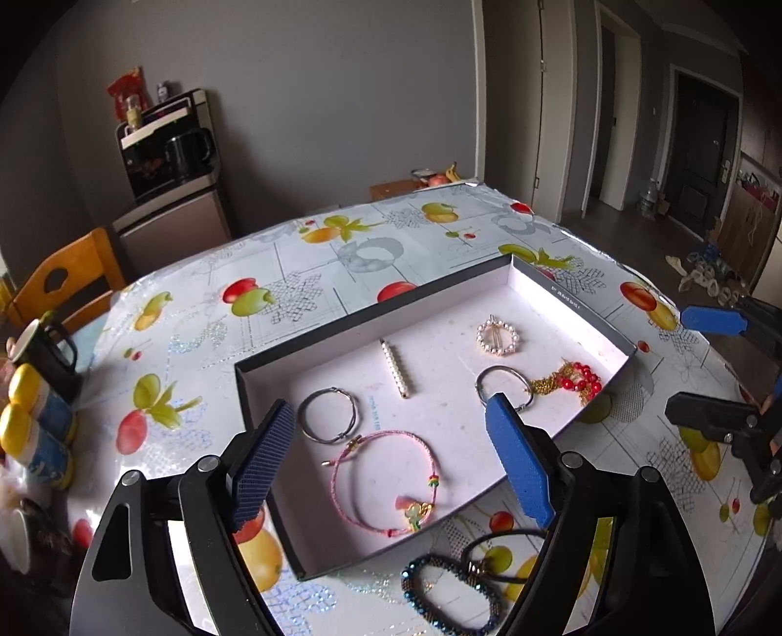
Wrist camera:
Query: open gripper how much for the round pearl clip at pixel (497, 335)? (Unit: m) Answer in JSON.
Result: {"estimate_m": 0.040}
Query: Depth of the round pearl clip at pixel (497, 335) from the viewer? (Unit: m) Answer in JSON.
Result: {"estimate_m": 0.265}
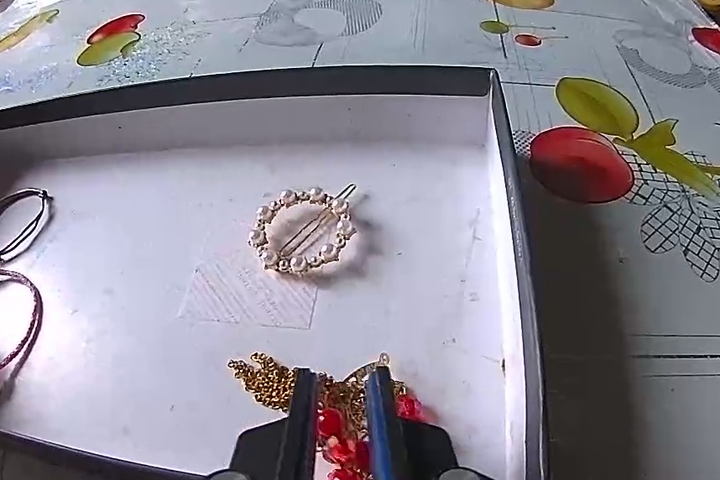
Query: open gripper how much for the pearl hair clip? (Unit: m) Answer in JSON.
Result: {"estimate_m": 0.041}
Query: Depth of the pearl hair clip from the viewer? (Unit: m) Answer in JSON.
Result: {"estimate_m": 0.199}
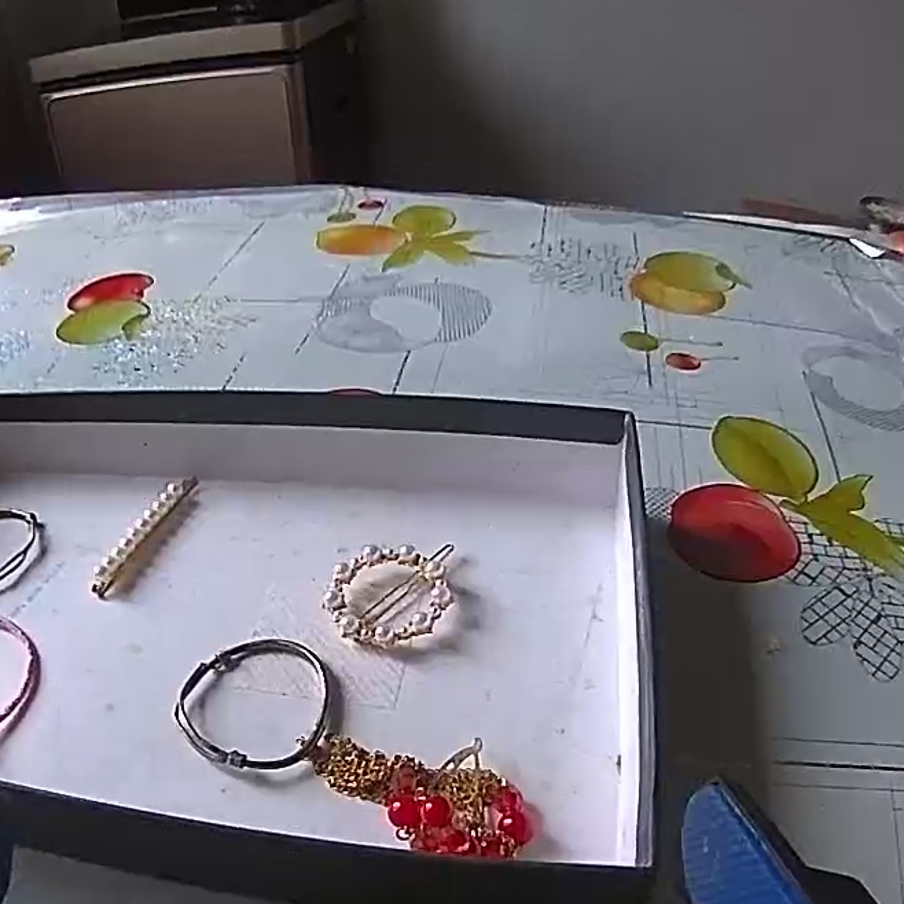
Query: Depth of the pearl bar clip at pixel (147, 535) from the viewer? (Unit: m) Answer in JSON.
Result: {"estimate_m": 0.307}
